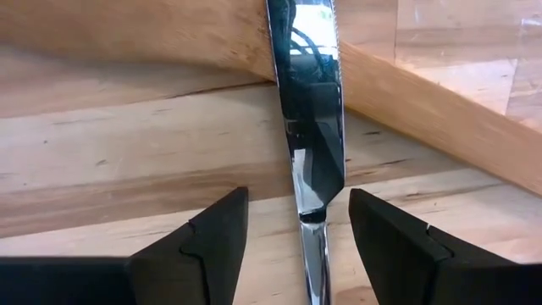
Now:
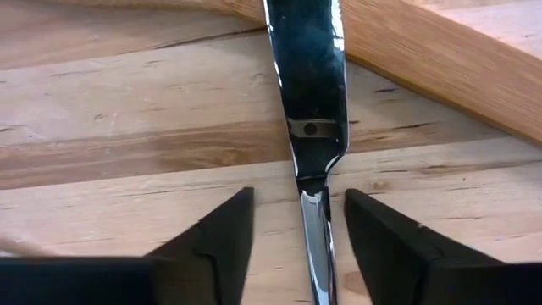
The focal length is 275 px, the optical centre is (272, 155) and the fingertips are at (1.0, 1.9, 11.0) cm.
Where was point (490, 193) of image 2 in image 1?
[455, 214]
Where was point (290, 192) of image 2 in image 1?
[290, 224]
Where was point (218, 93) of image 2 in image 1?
[224, 138]
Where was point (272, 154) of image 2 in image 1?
[274, 191]
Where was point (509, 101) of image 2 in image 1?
[471, 143]
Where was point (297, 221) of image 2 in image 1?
[296, 249]
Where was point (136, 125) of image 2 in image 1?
[142, 170]
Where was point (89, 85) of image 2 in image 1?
[93, 133]
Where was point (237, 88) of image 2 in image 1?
[243, 133]
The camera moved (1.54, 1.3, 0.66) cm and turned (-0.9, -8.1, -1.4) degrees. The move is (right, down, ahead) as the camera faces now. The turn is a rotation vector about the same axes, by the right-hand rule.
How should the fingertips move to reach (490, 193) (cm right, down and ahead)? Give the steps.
In image 1: (455, 214)
Lens distortion: small
Corrected for the turn = (455, 214) rotated by (0.9, 8.1, 1.4) degrees = (515, 221)
Parallax in y = 221 - 193 = 28 px
Pixels from centre = 221 - 155 = 66 px
Depth = (focal length * move down - pixels from centre * move ahead) / parallax = (275 * 1.3 - 66 * 0.66) / 28 = (357.5 - 43.56) / 28 = 313.94 / 28 = 11.2 cm
Right of the camera = (x - centre x) * depth / focal length = (490 - 272) * 11.2 / 275 = 8.9 cm
Down from the camera = (y - centre y) * depth / focal length = (193 - 155) * 11.2 / 275 = 1.5 cm
Offset = (right, down, depth) - fingertips = (8.9, 1.5, 11.2) - (1.0, 1.9, 11.0) = (7.9, -0.4, 0.2) cm
Between the fingers? no
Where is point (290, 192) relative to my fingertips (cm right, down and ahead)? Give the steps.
In image 1: (290, 224)
Lens distortion: small
Corrected for the turn = (290, 224) rotated by (0.9, 8.1, 1.4) degrees = (328, 222)
Parallax in x = 328 - 290 = 38 px
Pixels from centre = 328 - 272 = 56 px
Depth = (focal length * move right - pixels from centre * move ahead) / parallax = (275 * 1.54 - 56 * 0.66) / 38 = (423.5 - 36.96) / 38 = 386.54 / 38 = 10.2 cm
Right of the camera = (x - centre x) * depth / focal length = (290 - 272) * 10.2 / 275 = 0.7 cm
Down from the camera = (y - centre y) * depth / focal length = (192 - 155) * 10.2 / 275 = 1.4 cm
Offset = (right, down, depth) - fingertips = (0.7, 1.4, 10.2) - (1.0, 1.9, 11.0) = (-0.3, -0.5, -0.8) cm
Between the fingers? yes
